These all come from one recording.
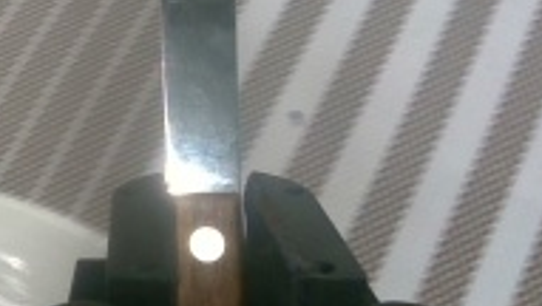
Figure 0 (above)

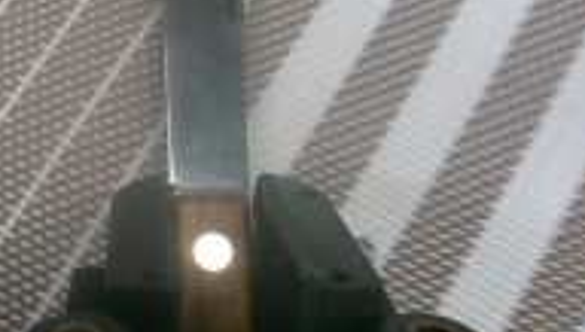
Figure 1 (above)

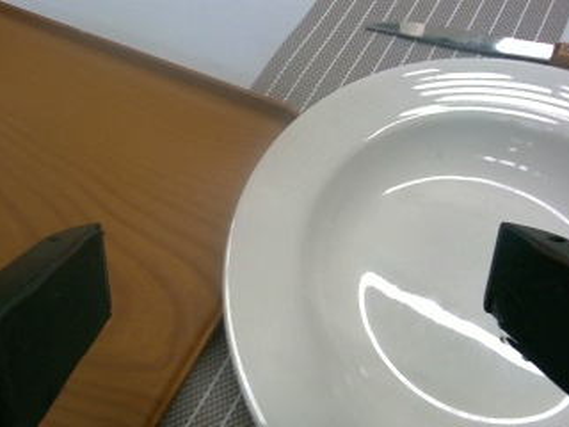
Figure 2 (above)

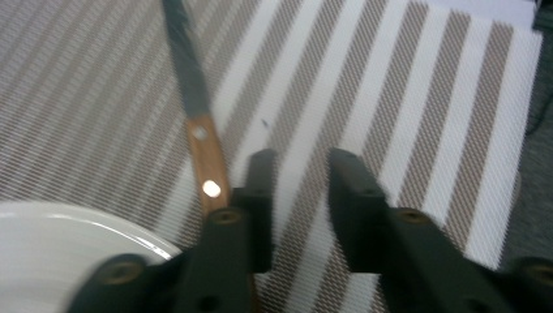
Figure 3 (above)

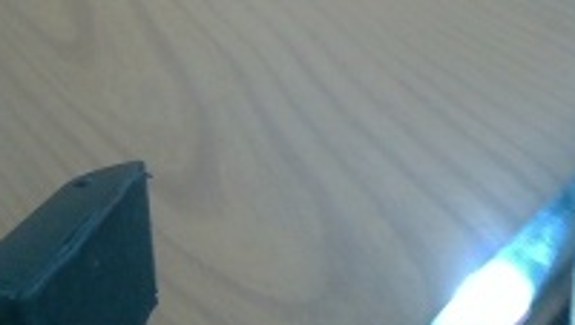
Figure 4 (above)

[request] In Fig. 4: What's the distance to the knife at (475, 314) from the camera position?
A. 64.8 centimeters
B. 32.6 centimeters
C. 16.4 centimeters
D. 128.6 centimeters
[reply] C
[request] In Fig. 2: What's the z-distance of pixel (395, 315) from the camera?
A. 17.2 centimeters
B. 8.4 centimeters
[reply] A
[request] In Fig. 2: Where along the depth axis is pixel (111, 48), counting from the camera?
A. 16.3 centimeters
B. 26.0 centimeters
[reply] B
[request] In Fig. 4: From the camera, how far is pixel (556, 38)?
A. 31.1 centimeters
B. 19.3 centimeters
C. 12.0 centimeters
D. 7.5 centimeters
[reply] B
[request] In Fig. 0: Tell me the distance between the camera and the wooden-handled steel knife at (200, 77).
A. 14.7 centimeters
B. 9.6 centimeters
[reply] B
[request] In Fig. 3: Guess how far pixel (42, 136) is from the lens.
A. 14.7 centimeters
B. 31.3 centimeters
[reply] A
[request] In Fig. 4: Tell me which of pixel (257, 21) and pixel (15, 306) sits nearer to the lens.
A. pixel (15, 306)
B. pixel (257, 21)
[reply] A
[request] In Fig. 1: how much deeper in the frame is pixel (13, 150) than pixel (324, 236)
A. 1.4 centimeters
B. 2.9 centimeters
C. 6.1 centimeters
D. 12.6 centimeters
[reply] B
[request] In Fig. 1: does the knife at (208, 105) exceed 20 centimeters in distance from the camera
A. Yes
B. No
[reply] B
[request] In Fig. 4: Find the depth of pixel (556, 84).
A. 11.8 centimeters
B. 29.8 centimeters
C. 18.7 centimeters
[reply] C
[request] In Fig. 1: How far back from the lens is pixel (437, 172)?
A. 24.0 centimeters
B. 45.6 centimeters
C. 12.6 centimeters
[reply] C
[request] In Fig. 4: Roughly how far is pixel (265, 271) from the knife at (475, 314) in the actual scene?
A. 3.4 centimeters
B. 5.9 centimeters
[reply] B
